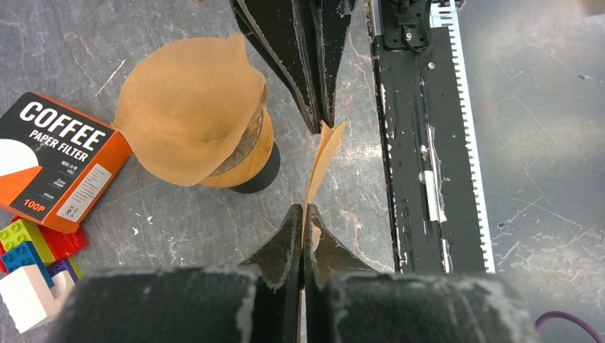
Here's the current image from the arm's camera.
* **gripper opening for the brown coffee filter at x=192, y=99:** 10 centimeters.
* **the orange box at x=65, y=153 / the brown coffee filter at x=192, y=99 distance:** 23 centimeters.
* **the orange box depth estimate:** 37 centimeters.
